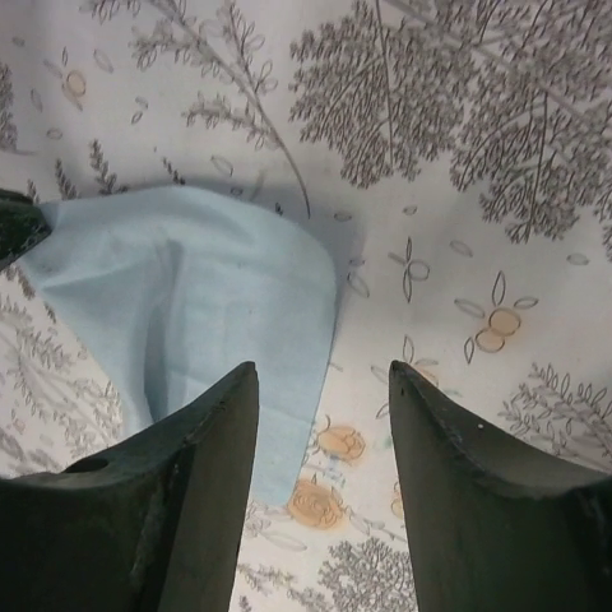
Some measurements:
<question>If you want to line up with the light blue cloth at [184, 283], is it a left or a right move?</question>
<answer>left</answer>
<question>Is the light blue cloth still farther away than 0.02 meters along the line the tool tip is pointing?</question>
<answer>yes</answer>
